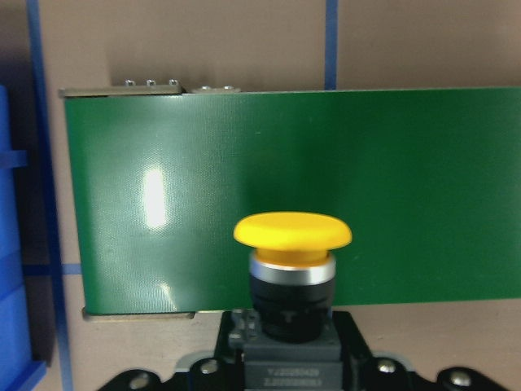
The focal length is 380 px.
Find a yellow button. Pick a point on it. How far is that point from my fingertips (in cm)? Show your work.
Where the fingertips would meet: at (291, 332), depth ~ 16.0 cm
Yellow button: at (292, 233), depth ~ 13.5 cm
Forward = object depth - fingertip depth = 13.5 - 16.0 = -2.5 cm
Right of the fingertips ~ -0.2 cm
Down from the fingertips ~ -4.4 cm
Total distance = sqrt(forward**2 + right**2 + down**2) = sqrt((-2.5)**2 + (-0.2)**2 + (-4.4)**2) = 5.1 cm
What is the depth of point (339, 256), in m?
0.268
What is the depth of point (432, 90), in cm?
25.3
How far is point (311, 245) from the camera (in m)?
0.134
